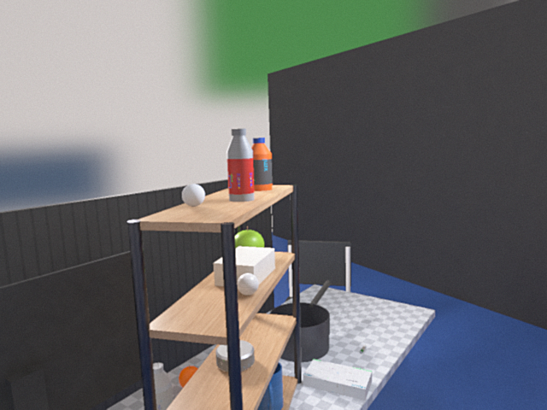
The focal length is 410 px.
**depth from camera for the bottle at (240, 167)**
80.2 centimeters

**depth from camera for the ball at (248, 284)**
79.0 centimeters

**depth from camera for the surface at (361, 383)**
108.8 centimeters

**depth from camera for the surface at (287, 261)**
102.3 centimeters

